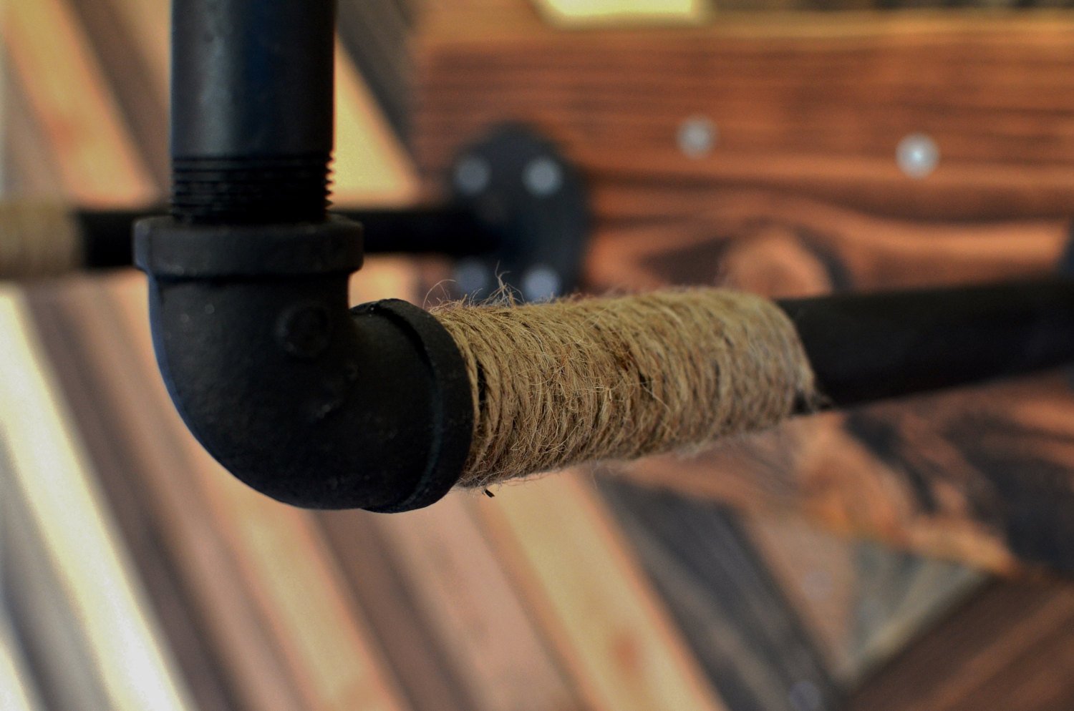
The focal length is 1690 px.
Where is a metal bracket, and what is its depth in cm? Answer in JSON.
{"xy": [522, 214], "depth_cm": 80.9}
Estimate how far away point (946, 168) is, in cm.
71.5
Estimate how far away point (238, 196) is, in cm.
44.9
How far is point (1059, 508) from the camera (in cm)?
70.0
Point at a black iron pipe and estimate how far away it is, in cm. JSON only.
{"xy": [375, 227], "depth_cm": 73.0}
